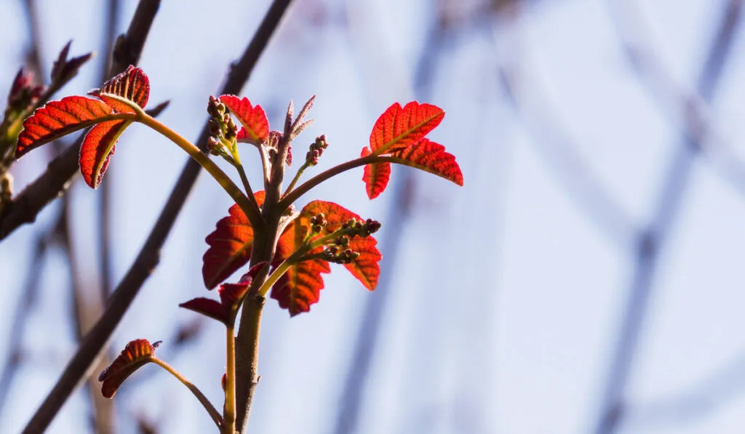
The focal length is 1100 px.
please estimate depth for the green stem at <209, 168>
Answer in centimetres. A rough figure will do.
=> Approximately 24 centimetres.
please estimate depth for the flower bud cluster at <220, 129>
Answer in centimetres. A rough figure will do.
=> Approximately 25 centimetres.
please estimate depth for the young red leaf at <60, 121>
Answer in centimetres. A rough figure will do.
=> Approximately 25 centimetres.
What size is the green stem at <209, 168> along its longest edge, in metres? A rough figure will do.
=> Approximately 0.04 metres.
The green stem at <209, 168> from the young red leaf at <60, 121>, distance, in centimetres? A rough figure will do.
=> Approximately 4 centimetres.
